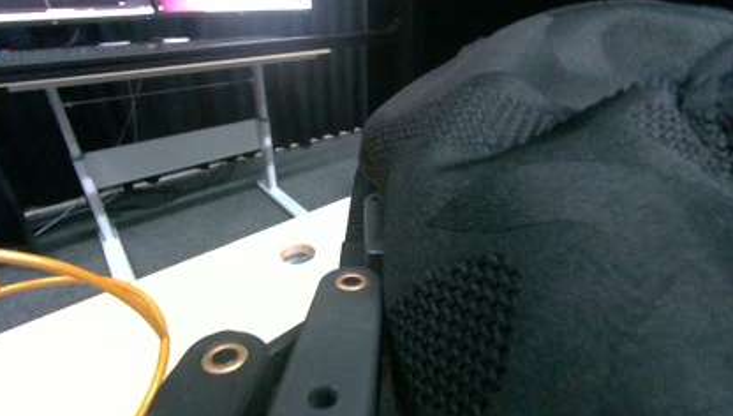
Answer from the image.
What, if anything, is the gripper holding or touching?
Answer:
No object can be seen held in the gripper, and although dark fabric lies right beside the black links, it is unclear whether they touch it.
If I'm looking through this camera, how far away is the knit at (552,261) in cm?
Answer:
5.7
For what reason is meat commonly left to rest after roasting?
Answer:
Meat is rested so that it retains more of its juices when it is carved.
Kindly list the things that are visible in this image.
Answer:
Visible are a dark patterned fabric item, black mechanical links, a white tabletop with a round hole, an orange-yellow cable, a desk with metal legs, lit screens, dark curtains and a grey floor.
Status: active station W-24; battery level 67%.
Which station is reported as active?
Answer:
The active station is W-24.
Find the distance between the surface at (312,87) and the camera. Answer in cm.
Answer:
241.9
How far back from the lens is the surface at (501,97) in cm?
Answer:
7.6
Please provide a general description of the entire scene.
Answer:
The photo shows an indoor space in which a dark, textured fabric item fills much of the right side, beside black mechanical parts and a white tabletop. An orange-yellow cable curves in at the lower left. In the background, a desk with metal legs and lit screens stands on a grey floor in front of dark curtains.
